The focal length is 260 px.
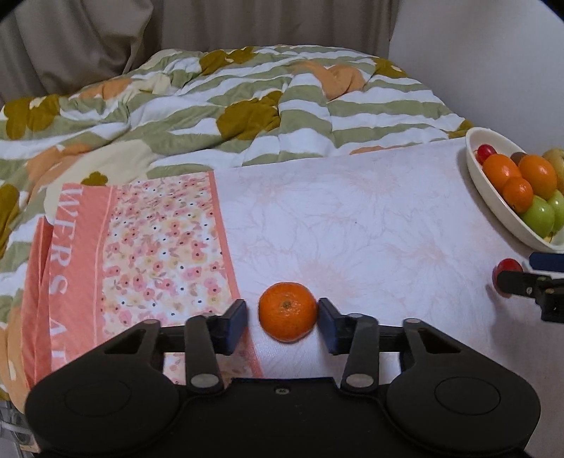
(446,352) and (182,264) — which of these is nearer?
(446,352)

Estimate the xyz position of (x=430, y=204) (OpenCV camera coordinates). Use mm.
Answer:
(143, -40, 224)

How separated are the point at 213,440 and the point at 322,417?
0.025 m

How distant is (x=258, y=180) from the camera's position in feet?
0.794

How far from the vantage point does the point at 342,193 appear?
225mm

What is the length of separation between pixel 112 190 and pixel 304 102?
0.489m

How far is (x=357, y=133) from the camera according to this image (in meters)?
0.581

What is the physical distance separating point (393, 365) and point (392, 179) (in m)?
0.173

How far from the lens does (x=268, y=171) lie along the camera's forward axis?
10.27 inches

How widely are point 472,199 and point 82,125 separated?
878 mm

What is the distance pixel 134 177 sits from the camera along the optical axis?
0.476 metres

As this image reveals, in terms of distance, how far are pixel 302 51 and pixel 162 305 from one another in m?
1.101

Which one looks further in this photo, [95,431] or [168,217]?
[168,217]

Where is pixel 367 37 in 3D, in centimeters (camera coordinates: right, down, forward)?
(44.7, -110.2, 101.5)

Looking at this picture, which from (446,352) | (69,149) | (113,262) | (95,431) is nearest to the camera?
(95,431)

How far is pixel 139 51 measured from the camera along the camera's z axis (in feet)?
2.446

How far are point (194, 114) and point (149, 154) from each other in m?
0.163

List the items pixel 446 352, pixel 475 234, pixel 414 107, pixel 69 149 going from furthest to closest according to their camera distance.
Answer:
pixel 414 107, pixel 69 149, pixel 475 234, pixel 446 352

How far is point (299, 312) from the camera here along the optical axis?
0.145 meters

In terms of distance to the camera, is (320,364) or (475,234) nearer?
(320,364)

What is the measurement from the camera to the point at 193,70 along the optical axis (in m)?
0.716

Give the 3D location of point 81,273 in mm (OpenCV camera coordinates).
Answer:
(-172, 24, 176)

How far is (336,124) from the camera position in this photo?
604mm
